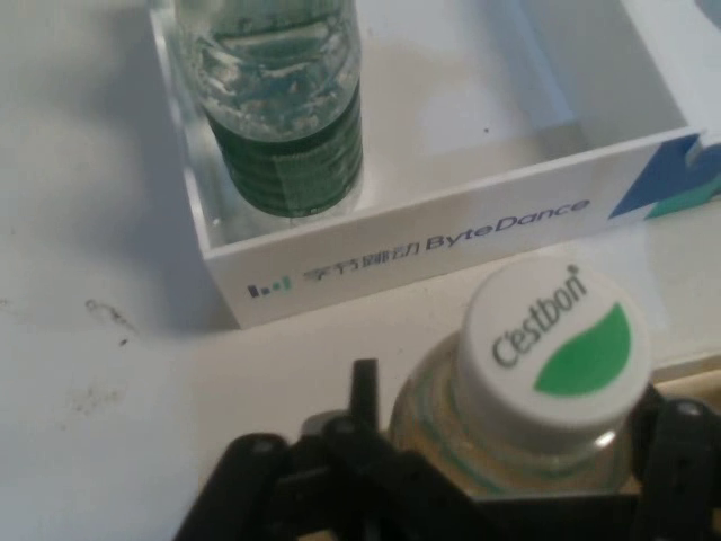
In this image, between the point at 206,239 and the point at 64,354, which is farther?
the point at 64,354

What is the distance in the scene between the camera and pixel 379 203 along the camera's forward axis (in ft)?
1.090

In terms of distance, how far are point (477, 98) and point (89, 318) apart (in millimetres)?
218

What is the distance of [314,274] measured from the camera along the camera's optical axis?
27.5 cm

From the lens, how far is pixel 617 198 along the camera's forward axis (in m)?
0.296

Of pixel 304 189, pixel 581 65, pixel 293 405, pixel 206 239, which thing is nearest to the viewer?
pixel 206 239

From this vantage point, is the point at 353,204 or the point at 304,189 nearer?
the point at 304,189

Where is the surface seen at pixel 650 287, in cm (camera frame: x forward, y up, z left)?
(32.0, -0.9, -13.5)

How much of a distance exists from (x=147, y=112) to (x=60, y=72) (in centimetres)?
5.3

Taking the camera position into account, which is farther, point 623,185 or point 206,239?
point 623,185

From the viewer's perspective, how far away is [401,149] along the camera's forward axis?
343 mm

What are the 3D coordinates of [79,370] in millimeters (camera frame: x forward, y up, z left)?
(301, -44, 123)

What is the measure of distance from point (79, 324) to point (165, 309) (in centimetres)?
3.8

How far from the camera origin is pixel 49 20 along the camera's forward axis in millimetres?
371

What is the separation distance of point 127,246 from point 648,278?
0.245 m

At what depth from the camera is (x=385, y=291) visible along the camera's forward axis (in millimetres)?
316

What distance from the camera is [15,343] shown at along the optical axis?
1.001ft

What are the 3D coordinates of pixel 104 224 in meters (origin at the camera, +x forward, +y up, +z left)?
(0.327, 0.021, 0.122)

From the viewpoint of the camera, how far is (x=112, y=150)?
34.2 centimetres

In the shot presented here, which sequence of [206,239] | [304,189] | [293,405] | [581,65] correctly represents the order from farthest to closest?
1. [581,65]
2. [293,405]
3. [304,189]
4. [206,239]

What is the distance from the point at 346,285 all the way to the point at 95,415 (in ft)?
0.396

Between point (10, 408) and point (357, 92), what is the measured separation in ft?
0.653

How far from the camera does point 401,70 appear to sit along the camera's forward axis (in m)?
0.361
